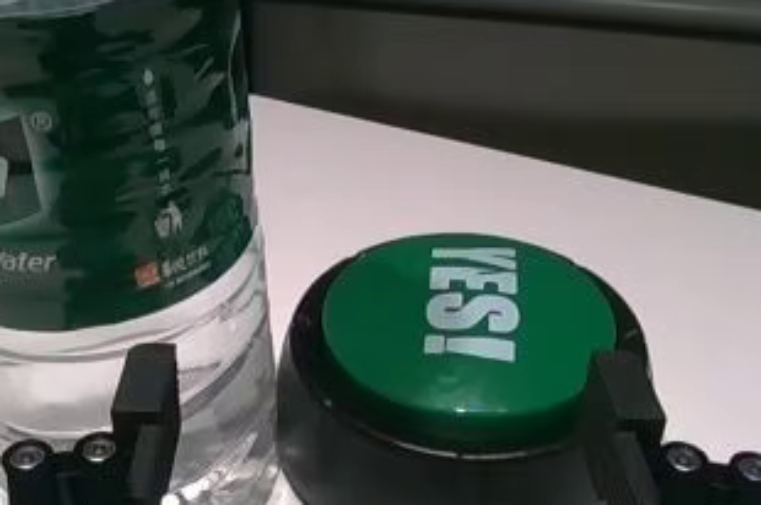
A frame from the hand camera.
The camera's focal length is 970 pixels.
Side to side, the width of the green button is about 2.5 in.
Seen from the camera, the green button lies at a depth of 8.4 in.
